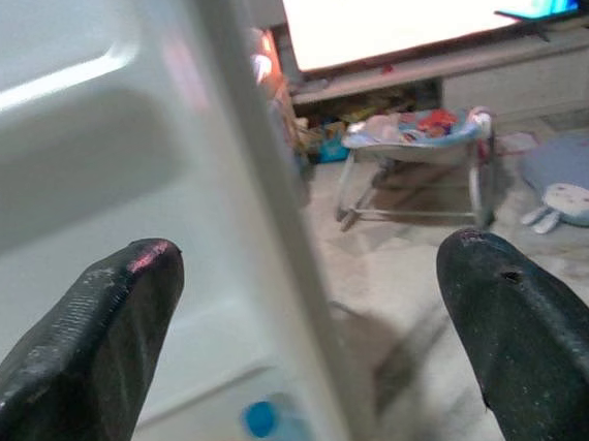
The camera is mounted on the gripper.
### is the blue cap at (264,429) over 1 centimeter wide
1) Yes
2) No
1)

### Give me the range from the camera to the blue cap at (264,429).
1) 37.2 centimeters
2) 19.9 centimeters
1)

